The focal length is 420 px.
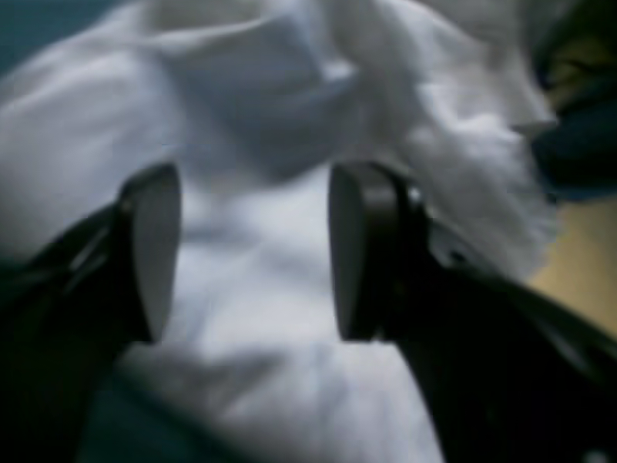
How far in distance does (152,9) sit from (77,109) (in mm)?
52

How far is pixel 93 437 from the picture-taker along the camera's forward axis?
0.154 meters

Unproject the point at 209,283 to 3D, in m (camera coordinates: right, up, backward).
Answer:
(-0.047, -0.024, -0.192)

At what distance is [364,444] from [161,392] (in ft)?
0.318

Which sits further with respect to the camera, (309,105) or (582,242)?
(582,242)

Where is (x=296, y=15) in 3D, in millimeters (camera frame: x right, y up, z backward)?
(-5, 87, -168)

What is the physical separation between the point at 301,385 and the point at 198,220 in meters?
0.089

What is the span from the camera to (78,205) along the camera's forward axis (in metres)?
0.139

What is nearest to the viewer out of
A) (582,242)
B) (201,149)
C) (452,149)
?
(201,149)

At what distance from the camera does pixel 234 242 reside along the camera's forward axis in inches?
7.99

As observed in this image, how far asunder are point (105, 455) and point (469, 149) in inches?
9.21

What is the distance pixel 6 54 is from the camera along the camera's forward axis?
17.0 cm

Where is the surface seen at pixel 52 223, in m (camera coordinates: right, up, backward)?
(-0.086, 0.003, -0.133)

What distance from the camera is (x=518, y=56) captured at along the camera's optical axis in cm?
29.9

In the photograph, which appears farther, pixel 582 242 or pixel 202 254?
pixel 582 242

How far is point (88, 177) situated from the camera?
0.141 meters

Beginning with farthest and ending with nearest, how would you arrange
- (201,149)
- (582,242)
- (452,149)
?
1. (582,242)
2. (452,149)
3. (201,149)

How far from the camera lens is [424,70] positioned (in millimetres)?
226

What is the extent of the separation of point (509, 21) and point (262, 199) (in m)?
0.223

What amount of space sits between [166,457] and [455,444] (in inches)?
5.12

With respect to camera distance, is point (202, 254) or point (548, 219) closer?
point (202, 254)

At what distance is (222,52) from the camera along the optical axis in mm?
166

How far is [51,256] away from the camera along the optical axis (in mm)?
72
